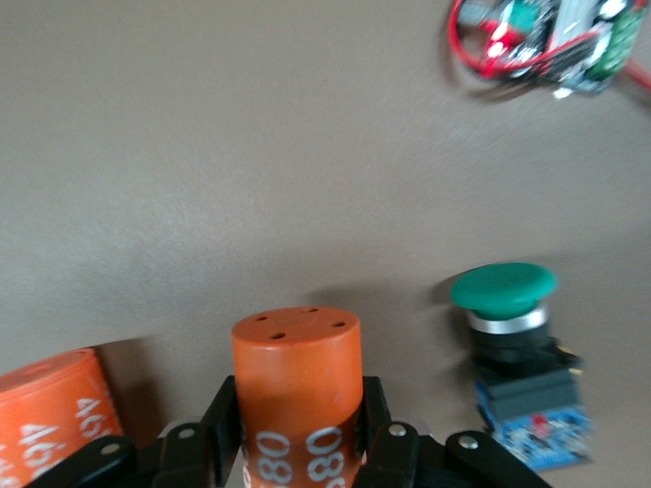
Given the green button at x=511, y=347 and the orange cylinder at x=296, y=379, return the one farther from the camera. green button
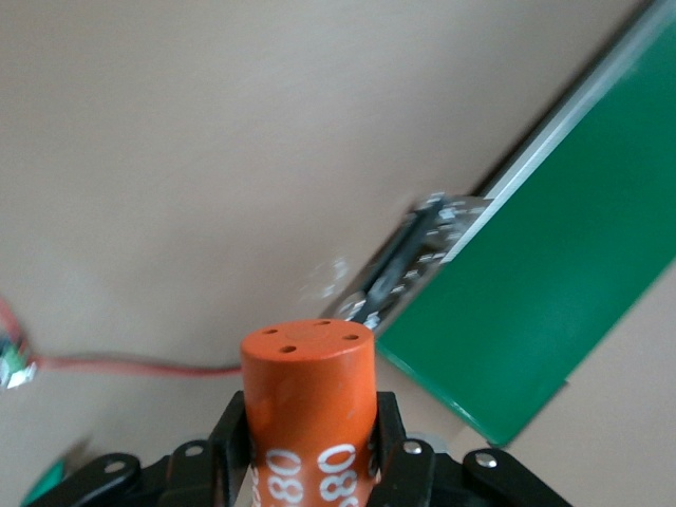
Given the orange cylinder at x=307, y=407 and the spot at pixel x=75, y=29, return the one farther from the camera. spot at pixel x=75, y=29
